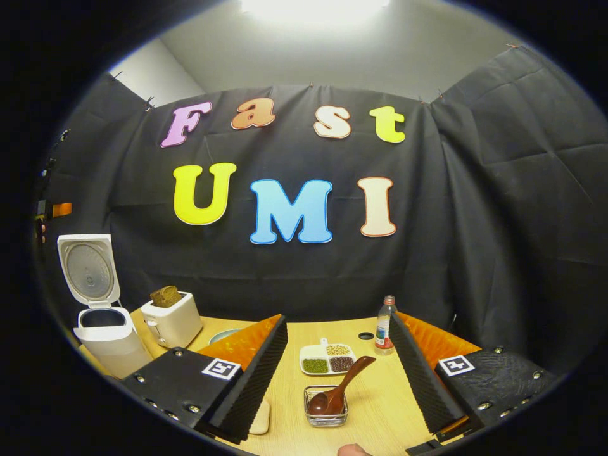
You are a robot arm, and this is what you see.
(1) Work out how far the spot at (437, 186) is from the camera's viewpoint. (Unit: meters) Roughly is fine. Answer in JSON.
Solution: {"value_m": 0.81}
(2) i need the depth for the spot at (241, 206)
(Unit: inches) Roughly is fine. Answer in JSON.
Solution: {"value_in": 34}
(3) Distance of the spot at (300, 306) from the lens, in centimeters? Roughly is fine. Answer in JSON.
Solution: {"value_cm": 84}
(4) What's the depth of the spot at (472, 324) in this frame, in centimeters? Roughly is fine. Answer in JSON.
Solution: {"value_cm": 50}
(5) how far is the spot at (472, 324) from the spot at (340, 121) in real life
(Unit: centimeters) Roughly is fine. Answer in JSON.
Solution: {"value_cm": 125}
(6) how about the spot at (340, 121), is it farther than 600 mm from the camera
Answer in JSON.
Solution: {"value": true}
